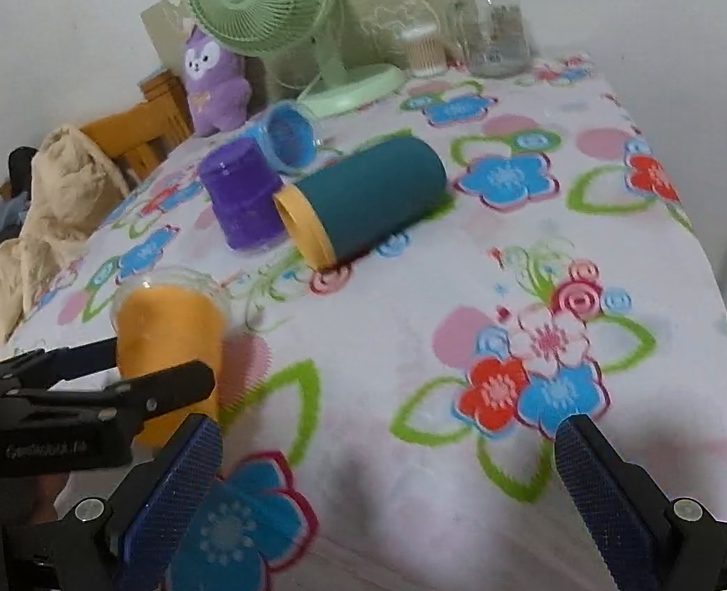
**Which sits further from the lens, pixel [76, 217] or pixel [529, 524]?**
pixel [76, 217]

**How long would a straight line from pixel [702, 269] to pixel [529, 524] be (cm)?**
roughly 17.2 centimeters

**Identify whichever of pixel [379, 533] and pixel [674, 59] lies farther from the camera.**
pixel [674, 59]

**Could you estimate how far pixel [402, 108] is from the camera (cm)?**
roughly 49.0 centimeters

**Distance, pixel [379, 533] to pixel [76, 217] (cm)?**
roughly 93.8 centimeters

